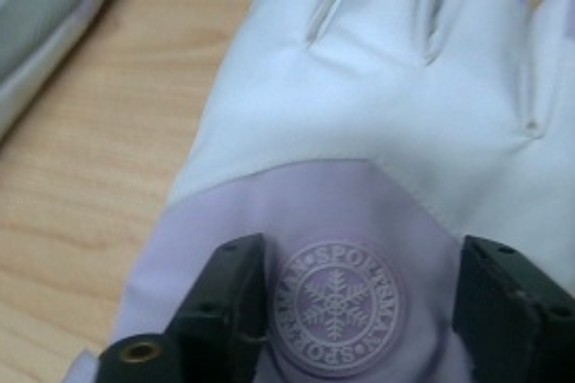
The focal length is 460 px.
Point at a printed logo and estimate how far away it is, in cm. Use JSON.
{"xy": [337, 295], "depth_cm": 9.7}
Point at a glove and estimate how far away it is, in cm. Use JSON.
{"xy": [404, 121], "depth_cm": 11.0}
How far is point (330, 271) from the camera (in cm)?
9.8
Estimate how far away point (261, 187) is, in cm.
10.7
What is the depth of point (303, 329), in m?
0.095
